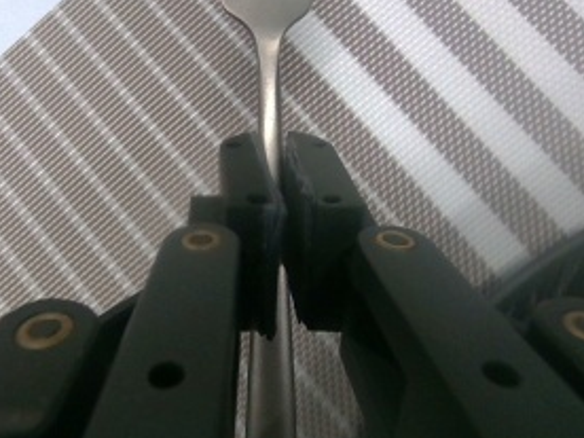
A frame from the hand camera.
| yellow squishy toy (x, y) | Not in this picture. |
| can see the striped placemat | 1. |
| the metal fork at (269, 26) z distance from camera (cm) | 13 |
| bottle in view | 0. |
